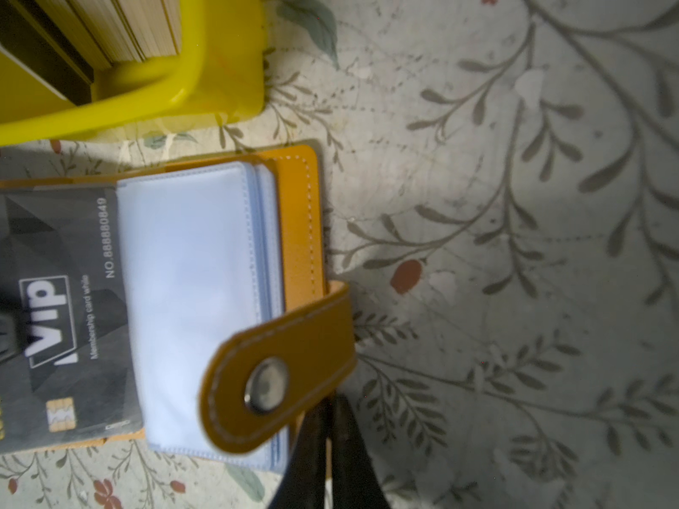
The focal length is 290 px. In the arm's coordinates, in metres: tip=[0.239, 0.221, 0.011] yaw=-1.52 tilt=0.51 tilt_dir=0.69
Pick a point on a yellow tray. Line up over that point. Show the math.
Yellow tray: pixel (179, 82)
Going straight down, the gripper lands at: (331, 405)
Gap right in the image ≈ -0.019 m
Gap up in the image ≈ 0.084 m
Image right, in the arm's axes = (cos(yaw), sin(yaw)) = (cos(-1.52), sin(-1.52)) = (0.051, -0.999)
Image up, in the arm's axes = (-sin(yaw), cos(yaw)) = (0.999, 0.051)
Move = gap right · image right + gap up · image up = -0.019 · (0.051, -0.999) + 0.084 · (0.999, 0.051) = (0.083, 0.023) m
New position = tip + move = (0.239, 0.221) + (0.083, 0.023) = (0.322, 0.244) m
Distance to move = √(0.083² + 0.023²) = 0.086 m
Lined up to begin with (within 0.02 m)? 0.086 ≥ 0.02, so no
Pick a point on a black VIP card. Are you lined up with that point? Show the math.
Black VIP card: pixel (32, 242)
Going straight down, the gripper lands at: (331, 405)
Gap right in the image ≈ -0.102 m
Gap up in the image ≈ 0.051 m
Image right, in the arm's axes = (cos(yaw), sin(yaw)) = (cos(-1.52), sin(-1.52)) = (0.051, -0.999)
Image up, in the arm's axes = (-sin(yaw), cos(yaw)) = (0.999, 0.051)
Move = gap right · image right + gap up · image up = -0.102 · (0.051, -0.999) + 0.051 · (0.999, 0.051) = (0.046, 0.104) m
New position = tip + move = (0.239, 0.221) + (0.046, 0.104) = (0.285, 0.325) m
Distance to move = √(0.046² + 0.104²) = 0.114 m
Lined up (within 0.02 m)? 0.114 ≥ 0.02, so no
